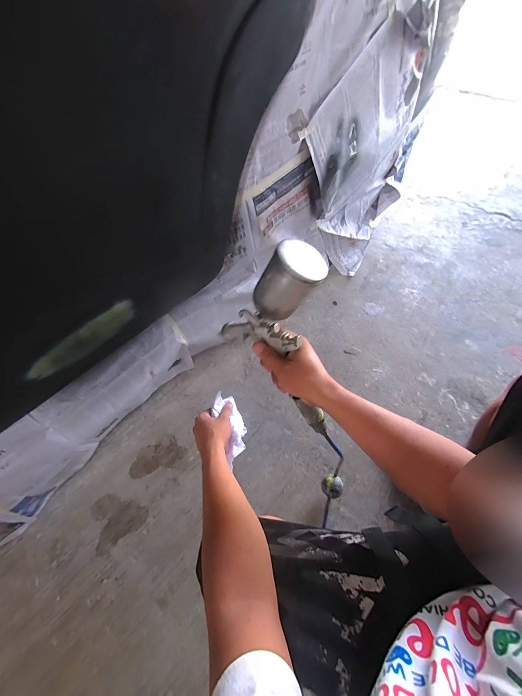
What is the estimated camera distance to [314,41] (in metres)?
0.536

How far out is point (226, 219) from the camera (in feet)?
2.154

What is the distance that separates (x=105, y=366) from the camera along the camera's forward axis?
695mm

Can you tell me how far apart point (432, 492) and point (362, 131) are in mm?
909

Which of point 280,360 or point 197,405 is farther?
point 197,405

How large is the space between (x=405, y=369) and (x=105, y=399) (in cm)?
95.6

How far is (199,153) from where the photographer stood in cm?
52.9

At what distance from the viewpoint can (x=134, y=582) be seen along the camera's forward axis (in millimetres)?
702

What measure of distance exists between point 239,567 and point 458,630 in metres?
0.239

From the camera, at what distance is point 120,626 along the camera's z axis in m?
0.657

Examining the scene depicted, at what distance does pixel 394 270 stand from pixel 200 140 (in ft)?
3.308

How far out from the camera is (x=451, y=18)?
896 millimetres

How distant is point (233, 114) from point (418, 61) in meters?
0.709

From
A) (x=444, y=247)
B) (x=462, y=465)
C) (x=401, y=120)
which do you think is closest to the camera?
(x=462, y=465)

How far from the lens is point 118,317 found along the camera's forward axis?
0.620 metres

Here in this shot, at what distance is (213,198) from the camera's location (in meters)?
0.592

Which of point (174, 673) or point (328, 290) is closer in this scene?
point (174, 673)

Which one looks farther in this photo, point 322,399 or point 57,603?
point 57,603

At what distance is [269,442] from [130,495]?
0.438 m

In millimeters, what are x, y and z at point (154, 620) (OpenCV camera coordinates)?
(-253, 646, 656)

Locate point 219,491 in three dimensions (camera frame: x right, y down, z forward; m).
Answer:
(-0.068, 0.232, 0.449)

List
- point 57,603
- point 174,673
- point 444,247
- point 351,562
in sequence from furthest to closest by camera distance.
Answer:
point 444,247
point 57,603
point 174,673
point 351,562

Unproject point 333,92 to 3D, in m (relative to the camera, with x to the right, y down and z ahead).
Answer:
(0.170, -0.597, 0.648)
